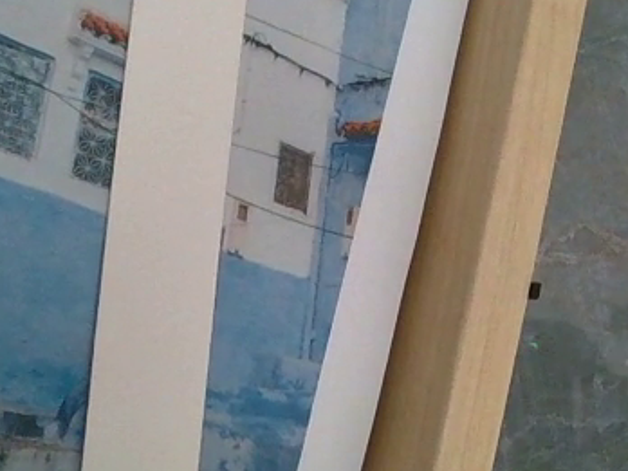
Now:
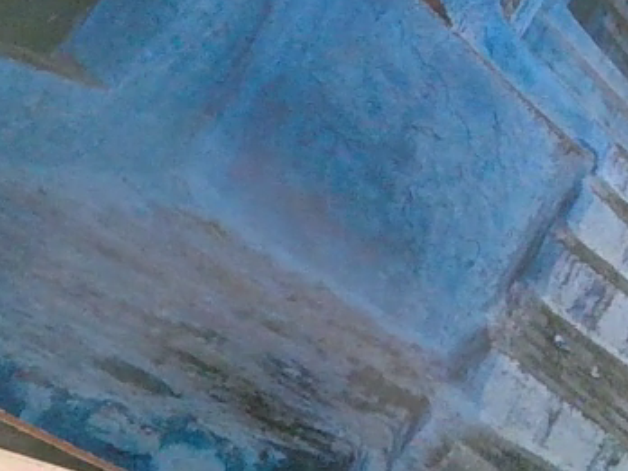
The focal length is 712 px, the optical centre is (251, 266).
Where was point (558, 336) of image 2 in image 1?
out of view
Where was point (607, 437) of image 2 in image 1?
out of view
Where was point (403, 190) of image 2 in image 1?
out of view
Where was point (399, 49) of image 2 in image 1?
out of view
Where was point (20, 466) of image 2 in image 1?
out of view
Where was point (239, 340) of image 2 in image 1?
out of view
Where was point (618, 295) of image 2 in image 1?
out of view
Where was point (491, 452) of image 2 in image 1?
out of view
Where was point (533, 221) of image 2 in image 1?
out of view
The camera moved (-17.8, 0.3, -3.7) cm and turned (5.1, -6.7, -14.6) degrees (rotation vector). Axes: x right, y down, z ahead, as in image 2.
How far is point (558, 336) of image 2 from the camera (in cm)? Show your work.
Match in image 1: out of view, so can't triangulate
Depth by eye: about 13.5 cm
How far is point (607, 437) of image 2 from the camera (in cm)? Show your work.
Match in image 1: out of view, so can't triangulate
Depth by eye: about 14.1 cm
